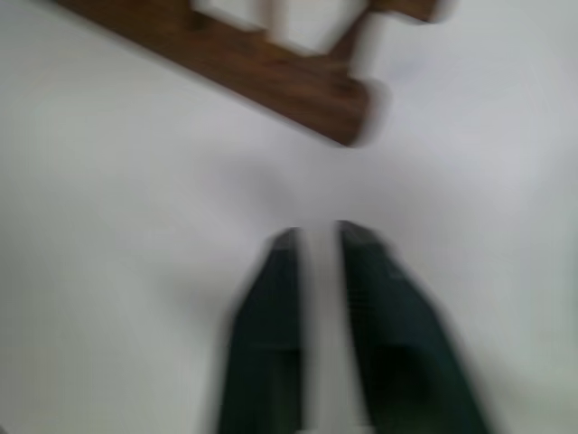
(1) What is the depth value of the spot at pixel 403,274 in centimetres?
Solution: 7.3 cm
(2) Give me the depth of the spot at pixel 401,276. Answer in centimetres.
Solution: 7.2 cm
